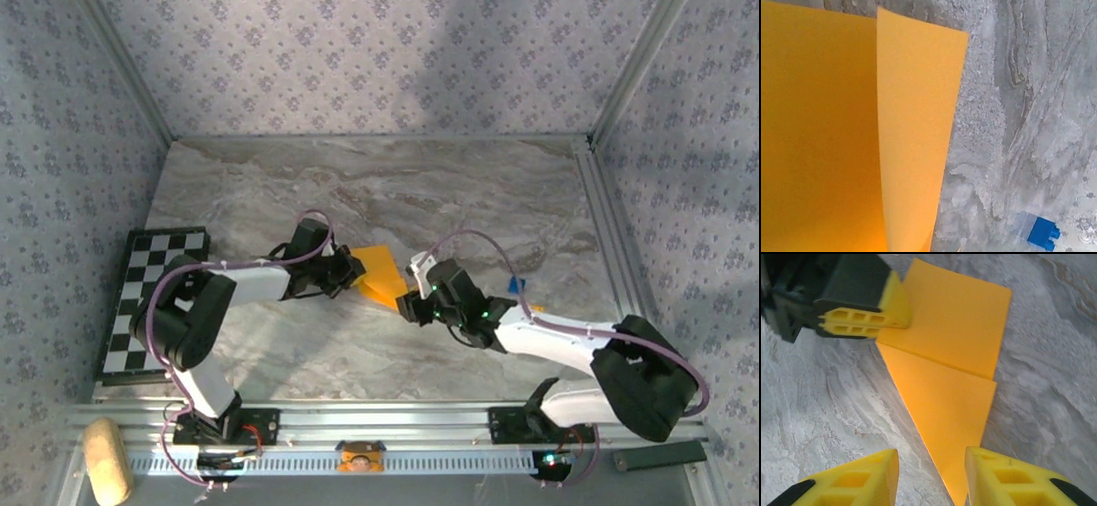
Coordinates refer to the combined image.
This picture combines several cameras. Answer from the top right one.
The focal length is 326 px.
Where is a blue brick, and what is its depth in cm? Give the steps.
Pixel: (1042, 233)
Edge pixels: (1039, 246), (1051, 220)
Apparent size = √((1051 − 1039)² + (246 − 220)²) = 29 px
Actual size ≈ 3.2 cm
Distance = focal length × actual size / apparent size = 326 × 3.2 / 29 = 36.0 cm
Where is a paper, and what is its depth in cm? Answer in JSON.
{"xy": [815, 152], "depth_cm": 9.5}
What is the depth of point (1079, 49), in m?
0.29
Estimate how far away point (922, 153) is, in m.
0.14
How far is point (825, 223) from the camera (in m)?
0.11
